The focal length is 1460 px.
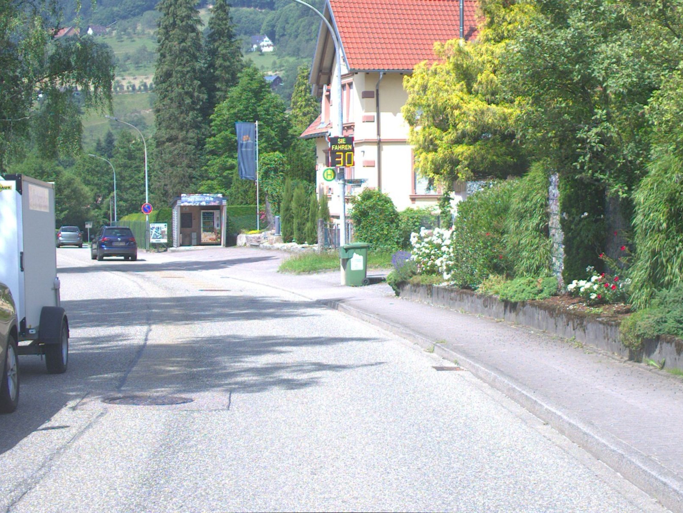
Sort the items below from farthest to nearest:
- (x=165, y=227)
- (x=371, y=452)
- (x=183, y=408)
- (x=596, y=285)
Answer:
(x=165, y=227) > (x=596, y=285) > (x=183, y=408) > (x=371, y=452)

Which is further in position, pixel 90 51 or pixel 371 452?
pixel 90 51

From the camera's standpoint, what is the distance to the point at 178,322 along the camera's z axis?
2392 centimetres

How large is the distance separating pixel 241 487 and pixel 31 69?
45.3 metres

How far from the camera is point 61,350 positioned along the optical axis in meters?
15.8

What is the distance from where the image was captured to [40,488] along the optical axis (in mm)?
8698

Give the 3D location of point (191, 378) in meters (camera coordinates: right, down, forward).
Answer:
(-1.56, 1.25, 15.12)

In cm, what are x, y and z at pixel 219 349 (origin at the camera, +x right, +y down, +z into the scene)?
(-155, 117, 1867)

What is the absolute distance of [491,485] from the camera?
8.93 metres

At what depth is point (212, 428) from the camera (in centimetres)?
1133

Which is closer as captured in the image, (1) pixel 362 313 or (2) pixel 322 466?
(2) pixel 322 466

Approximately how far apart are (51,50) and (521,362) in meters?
36.0

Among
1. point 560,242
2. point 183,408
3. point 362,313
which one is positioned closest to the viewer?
point 183,408

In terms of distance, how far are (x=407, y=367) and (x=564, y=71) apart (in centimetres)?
387

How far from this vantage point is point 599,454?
33.1 feet

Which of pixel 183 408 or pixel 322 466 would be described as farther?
pixel 183 408

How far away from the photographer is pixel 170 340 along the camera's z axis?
20.0 metres

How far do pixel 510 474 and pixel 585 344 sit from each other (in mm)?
7887

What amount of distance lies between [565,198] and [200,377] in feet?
25.0

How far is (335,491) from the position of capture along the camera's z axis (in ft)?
28.3

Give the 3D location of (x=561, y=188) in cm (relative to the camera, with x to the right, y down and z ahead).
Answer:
(316, -97, 2109)

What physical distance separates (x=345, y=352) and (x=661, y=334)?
530cm

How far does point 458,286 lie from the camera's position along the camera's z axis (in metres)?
26.2
